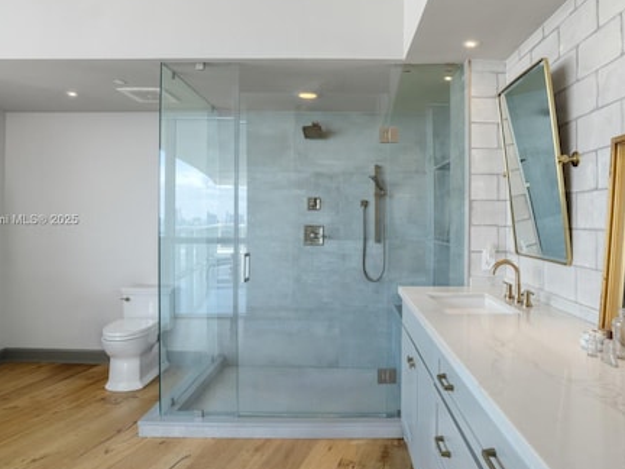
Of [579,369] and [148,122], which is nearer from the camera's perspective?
[579,369]

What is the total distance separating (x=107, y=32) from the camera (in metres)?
2.61

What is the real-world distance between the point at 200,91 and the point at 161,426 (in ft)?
7.02

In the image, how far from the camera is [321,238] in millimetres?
2967

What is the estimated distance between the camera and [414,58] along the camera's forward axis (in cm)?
239

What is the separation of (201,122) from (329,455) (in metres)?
2.26

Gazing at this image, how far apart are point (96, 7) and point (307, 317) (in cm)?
243

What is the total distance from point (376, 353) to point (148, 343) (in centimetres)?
181

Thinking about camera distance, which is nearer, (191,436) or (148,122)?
(191,436)

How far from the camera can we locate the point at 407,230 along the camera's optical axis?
279cm

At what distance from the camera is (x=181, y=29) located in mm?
2553

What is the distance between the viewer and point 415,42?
216 centimetres

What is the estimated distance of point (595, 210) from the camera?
1446 millimetres

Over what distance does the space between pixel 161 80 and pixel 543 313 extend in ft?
8.27

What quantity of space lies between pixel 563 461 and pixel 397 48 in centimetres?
231

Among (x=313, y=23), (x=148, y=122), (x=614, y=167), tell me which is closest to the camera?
(x=614, y=167)

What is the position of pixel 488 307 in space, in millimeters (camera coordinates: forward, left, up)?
(2050, -918, -378)

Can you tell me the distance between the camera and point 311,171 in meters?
2.92

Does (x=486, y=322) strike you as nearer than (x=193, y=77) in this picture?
Yes

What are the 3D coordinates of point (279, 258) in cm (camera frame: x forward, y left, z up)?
(300, 22, -17)

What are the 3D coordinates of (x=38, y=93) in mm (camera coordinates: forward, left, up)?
(3345, 2065, 1084)

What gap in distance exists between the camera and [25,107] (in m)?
3.79

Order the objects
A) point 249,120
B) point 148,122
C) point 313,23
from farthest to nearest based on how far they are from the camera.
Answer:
point 148,122
point 249,120
point 313,23
